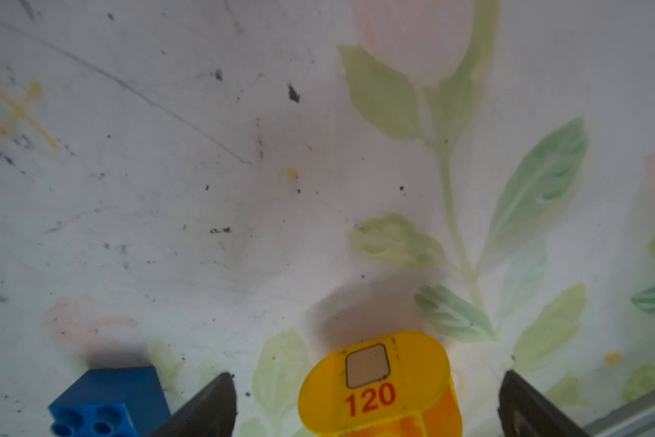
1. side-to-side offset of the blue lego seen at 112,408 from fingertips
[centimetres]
11.2 centimetres to the left.
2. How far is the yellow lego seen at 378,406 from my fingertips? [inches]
About 0.4 inches.
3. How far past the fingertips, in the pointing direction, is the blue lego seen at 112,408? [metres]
About 0.008 metres.
